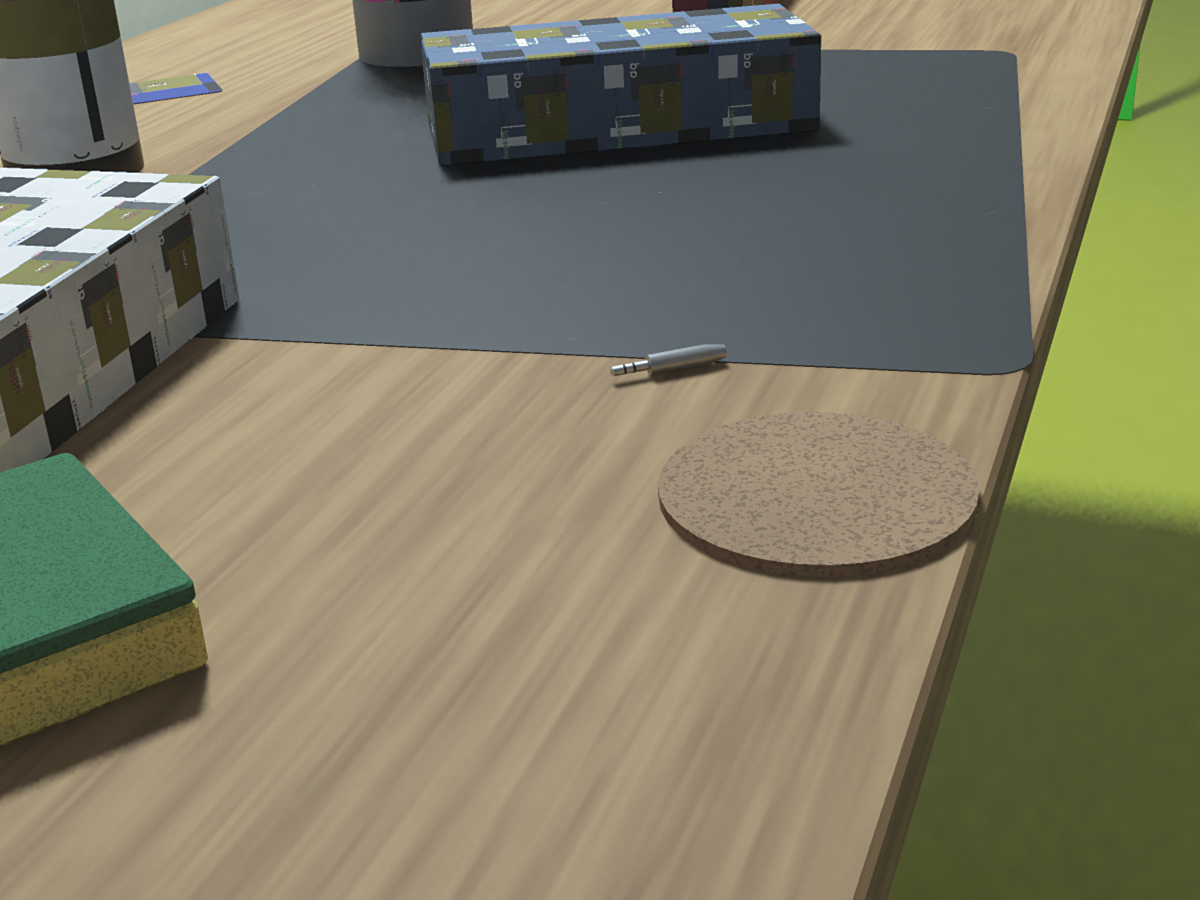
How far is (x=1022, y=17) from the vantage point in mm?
1030

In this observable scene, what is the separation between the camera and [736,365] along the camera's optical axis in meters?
0.557

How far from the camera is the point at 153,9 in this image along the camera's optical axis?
4203 mm

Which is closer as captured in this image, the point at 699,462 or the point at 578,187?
the point at 699,462

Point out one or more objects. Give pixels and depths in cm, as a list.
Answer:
- plug [674, 360]: 54.9 cm

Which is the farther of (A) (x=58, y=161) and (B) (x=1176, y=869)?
(B) (x=1176, y=869)

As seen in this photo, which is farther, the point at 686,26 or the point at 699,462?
the point at 686,26

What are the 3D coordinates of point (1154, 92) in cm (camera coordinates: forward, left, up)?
(338.0, -120.7, 77.8)

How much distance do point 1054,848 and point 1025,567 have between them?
45.1 cm

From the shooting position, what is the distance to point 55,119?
76.5cm

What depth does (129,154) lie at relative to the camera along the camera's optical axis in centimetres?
79.7

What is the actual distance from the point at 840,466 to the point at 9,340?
264 millimetres

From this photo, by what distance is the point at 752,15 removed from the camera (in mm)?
836

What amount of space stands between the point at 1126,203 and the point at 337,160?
2.231 m

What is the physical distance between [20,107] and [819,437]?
1.552 ft

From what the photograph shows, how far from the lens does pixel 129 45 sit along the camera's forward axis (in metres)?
1.083

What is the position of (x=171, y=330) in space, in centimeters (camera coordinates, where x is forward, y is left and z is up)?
(58.5, 16.1, 4.5)

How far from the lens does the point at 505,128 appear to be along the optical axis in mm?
786
